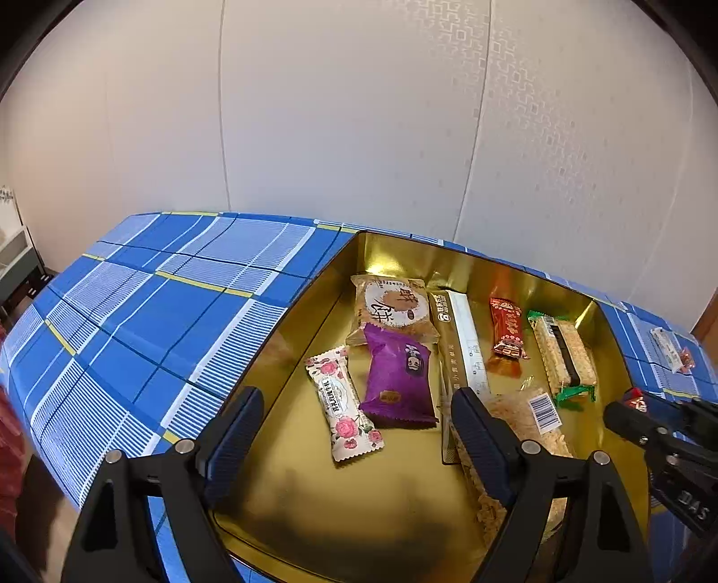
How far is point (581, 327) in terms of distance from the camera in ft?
0.753

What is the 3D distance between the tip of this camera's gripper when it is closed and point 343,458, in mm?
55

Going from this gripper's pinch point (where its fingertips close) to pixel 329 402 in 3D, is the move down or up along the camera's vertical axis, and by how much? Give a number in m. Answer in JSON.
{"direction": "down", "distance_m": 0.023}

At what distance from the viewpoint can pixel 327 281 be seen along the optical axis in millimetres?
224

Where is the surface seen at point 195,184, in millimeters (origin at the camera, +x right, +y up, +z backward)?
(-303, 241, -413)

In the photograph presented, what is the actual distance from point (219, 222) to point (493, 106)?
1.419 ft

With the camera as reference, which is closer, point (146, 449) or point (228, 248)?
point (146, 449)

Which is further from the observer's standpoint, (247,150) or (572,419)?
(247,150)

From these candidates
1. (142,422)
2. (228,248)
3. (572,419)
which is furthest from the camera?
(228,248)

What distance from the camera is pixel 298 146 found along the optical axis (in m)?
0.344

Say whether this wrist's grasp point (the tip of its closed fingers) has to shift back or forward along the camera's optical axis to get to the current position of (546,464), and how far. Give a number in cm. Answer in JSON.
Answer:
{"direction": "back", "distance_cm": 7.3}

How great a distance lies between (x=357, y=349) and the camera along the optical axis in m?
0.222

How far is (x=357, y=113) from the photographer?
0.297m

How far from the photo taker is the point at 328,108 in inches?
11.76

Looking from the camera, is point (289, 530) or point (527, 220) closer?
point (289, 530)

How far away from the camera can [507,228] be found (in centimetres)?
34.9

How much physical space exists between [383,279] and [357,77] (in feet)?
0.912

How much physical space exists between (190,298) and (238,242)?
11.6cm

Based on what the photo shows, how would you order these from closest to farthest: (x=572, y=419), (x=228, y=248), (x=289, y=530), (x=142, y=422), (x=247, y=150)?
(x=289, y=530) < (x=142, y=422) < (x=572, y=419) < (x=228, y=248) < (x=247, y=150)

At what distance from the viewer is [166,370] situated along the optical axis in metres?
0.188

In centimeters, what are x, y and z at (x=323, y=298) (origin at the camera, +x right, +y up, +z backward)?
(-2.8, 1.3, -22.6)

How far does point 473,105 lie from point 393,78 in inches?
4.22

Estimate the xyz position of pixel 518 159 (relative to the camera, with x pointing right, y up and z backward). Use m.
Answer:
(0.216, 0.206, -0.281)

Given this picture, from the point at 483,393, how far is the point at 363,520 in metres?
0.121

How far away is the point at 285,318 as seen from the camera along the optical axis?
0.171 metres

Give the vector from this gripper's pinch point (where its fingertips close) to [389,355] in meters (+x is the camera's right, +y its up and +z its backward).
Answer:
(0.021, 0.007, -0.046)

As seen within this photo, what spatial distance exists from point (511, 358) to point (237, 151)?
47.3 cm
